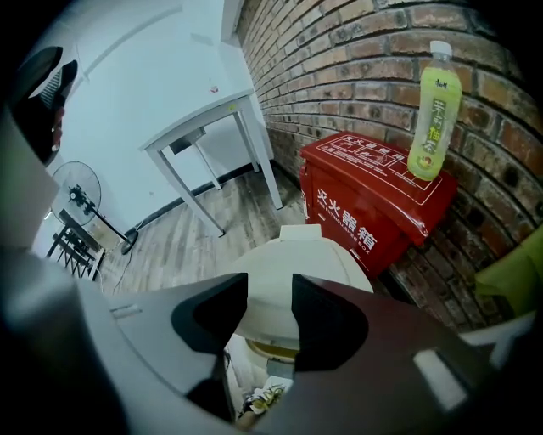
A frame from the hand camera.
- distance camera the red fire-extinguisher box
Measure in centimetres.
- Around 18.1 cm.
